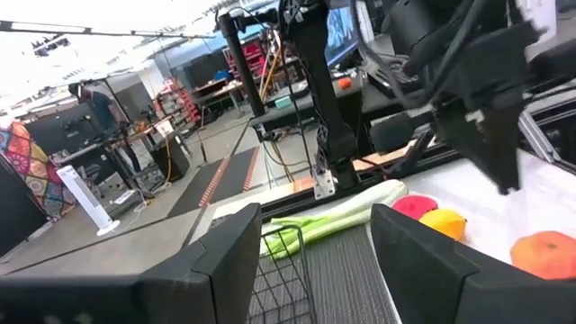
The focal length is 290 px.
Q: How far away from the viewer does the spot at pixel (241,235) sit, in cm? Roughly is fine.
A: 8 cm
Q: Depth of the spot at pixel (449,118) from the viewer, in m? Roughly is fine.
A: 0.26 m
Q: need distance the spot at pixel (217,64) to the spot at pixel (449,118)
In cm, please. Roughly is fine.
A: 518 cm
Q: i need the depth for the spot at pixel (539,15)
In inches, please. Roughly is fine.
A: 124 in
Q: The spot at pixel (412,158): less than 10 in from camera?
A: no
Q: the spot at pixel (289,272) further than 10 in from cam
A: yes
